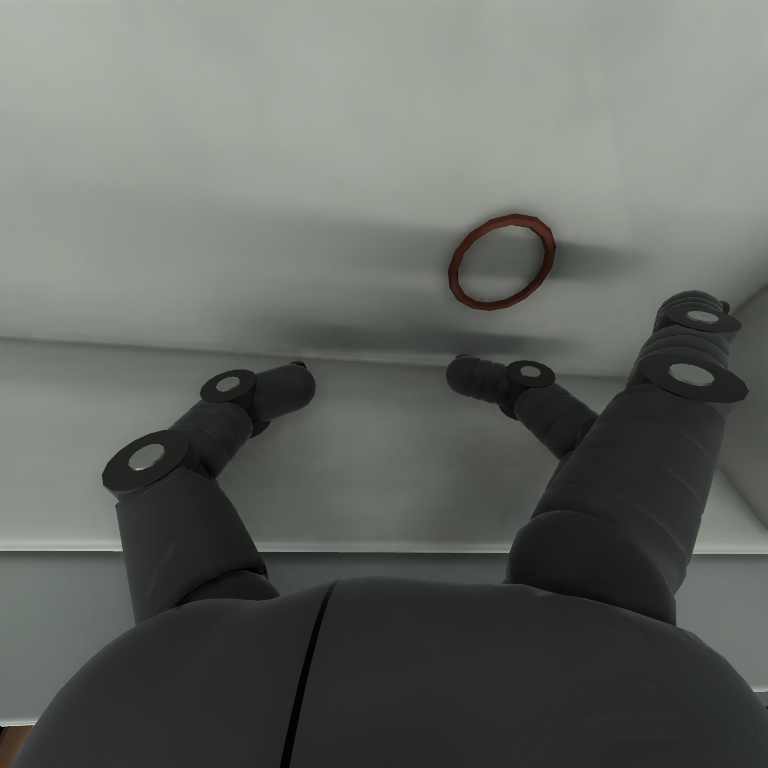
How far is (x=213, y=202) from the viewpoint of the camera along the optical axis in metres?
0.106

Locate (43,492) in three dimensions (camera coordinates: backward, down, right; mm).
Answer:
(-108, 38, -120)

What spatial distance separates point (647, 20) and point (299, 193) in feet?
0.334

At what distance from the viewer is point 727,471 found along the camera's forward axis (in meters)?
0.145

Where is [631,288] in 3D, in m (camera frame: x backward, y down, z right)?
(-0.136, -0.042, 0.109)

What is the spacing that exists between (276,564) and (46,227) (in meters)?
0.148

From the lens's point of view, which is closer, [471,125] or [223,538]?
[223,538]

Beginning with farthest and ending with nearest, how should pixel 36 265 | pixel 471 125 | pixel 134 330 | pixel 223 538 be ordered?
pixel 134 330 > pixel 36 265 > pixel 471 125 > pixel 223 538

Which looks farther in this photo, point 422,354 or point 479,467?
point 422,354

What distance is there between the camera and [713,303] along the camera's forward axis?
0.300ft

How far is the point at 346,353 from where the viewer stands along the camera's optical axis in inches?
6.42

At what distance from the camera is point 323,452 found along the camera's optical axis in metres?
0.130

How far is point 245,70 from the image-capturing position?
82mm

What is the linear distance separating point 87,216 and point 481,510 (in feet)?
0.594

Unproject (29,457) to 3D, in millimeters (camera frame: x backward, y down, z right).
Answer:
(-115, 28, -133)

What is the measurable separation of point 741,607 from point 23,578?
10.16 inches

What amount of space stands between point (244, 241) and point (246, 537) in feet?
0.337

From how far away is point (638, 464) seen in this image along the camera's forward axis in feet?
0.153

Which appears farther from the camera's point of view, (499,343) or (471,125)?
(499,343)

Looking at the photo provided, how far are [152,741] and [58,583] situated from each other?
0.119 meters

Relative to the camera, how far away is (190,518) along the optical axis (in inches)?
2.67

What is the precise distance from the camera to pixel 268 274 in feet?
0.418

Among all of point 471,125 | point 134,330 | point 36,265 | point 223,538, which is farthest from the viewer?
point 134,330
